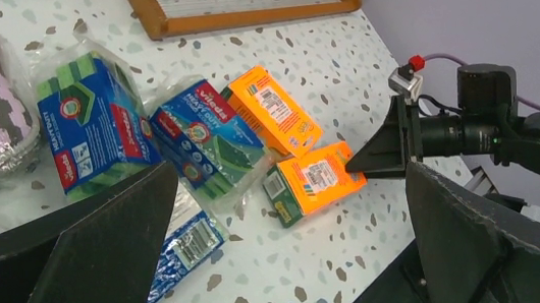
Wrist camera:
the label seen at 267,97 side relative to gripper (left/right): left
the label seen at 267,97 distance along gripper axis (millimetres): 276
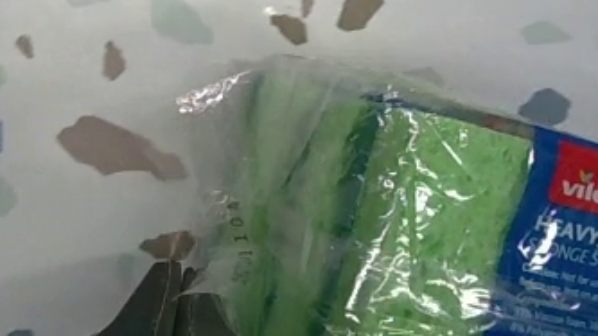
the blue-green sponge pack side relative to gripper (left/right): right
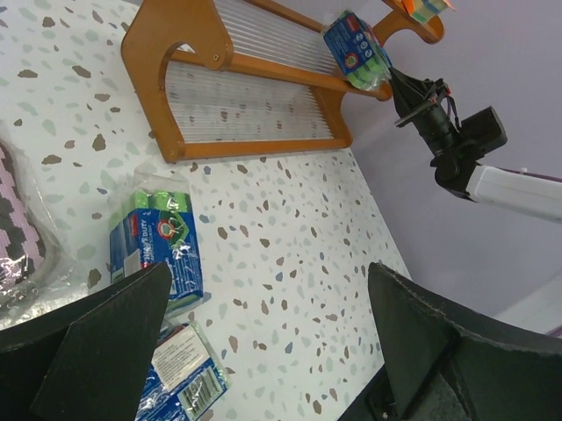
the label seen at 182,354 side relative to gripper (left/right): left
